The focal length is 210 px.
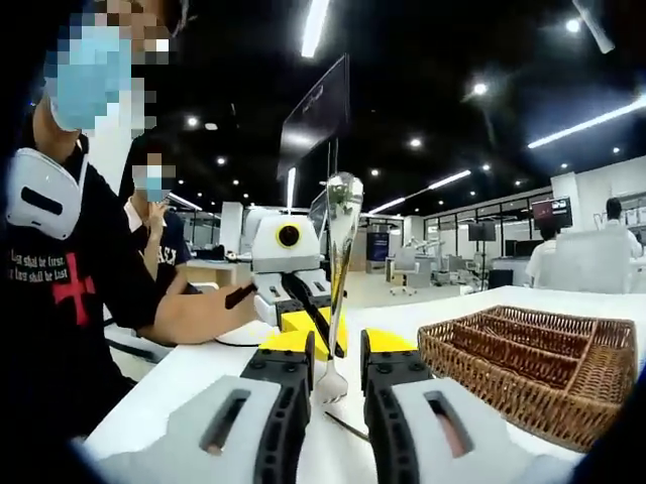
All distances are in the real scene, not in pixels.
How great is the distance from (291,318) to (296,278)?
0.229ft

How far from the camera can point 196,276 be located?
1.648m

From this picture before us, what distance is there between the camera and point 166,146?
298.1cm

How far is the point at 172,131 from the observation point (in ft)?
8.588

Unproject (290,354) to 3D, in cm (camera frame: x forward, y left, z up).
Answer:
(8.3, 2.0, -5.4)

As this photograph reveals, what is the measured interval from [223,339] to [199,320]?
0.206 feet

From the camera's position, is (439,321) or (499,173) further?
(499,173)

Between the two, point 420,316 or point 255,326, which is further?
point 420,316

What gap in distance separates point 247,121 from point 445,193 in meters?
5.101

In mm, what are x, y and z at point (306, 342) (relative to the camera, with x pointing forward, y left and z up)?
(93, 14, -52)

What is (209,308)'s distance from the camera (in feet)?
0.981

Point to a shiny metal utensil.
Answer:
(342, 217)

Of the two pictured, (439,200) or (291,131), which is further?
(439,200)

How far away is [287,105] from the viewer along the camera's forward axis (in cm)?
252.3

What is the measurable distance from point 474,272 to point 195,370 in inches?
212.30

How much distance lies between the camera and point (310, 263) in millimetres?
233

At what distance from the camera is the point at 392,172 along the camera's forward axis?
4.655 metres

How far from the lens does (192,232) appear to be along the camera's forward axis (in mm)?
5272
